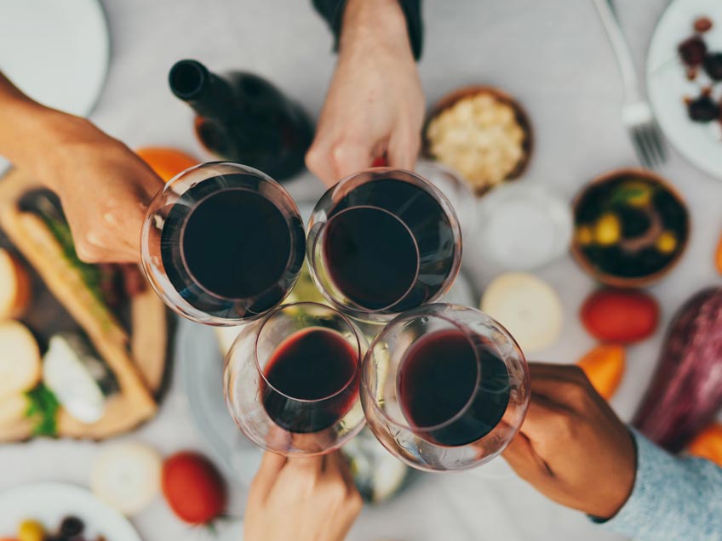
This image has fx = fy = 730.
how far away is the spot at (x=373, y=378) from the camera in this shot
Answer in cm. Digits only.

47.2

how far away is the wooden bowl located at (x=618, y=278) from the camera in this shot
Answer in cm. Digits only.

70.5

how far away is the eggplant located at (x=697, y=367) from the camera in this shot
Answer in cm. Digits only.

70.3

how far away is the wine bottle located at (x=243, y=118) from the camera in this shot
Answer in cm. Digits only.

65.1

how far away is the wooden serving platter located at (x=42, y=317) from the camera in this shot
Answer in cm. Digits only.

79.8

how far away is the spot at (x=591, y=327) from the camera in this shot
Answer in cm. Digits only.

72.5

